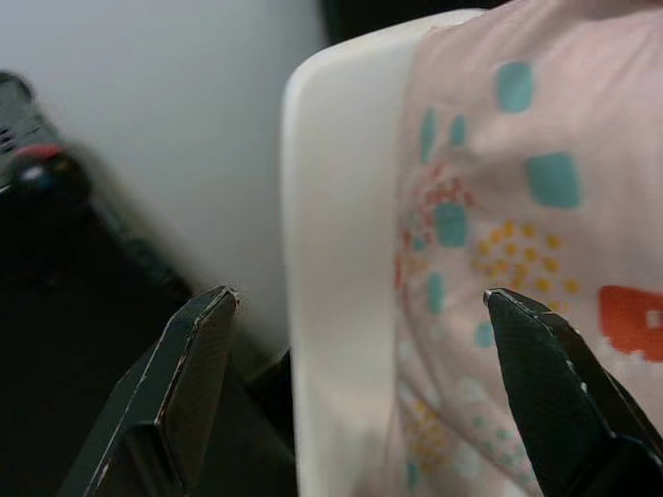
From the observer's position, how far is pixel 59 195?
238mm

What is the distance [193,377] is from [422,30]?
438 millimetres

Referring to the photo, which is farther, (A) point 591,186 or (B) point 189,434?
(A) point 591,186

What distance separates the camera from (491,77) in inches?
11.29

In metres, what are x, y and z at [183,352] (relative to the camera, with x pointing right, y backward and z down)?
(-0.027, -0.076, 0.019)

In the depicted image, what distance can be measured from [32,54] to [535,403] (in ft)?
1.780

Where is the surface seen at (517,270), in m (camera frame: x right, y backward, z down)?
(0.121, -0.280, 0.016)

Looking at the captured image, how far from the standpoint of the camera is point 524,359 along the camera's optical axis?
9.0cm

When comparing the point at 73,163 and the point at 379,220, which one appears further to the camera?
the point at 379,220

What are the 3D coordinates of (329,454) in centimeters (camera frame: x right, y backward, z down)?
(-0.5, -46.0, 22.6)

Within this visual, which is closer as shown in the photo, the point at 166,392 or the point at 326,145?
the point at 166,392

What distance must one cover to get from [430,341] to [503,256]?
0.355ft

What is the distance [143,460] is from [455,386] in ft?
1.005

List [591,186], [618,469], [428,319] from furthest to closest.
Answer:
[428,319] > [591,186] > [618,469]

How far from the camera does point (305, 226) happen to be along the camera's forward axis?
0.451 m

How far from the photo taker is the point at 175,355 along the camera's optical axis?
76 mm

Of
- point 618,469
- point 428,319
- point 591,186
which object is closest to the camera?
point 618,469

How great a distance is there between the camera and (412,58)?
42.4cm

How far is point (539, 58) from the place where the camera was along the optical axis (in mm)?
257

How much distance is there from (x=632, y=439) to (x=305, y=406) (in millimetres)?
458

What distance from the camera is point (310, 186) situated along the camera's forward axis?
1.445 ft

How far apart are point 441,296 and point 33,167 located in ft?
0.965

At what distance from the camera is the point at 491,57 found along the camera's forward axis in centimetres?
28.9
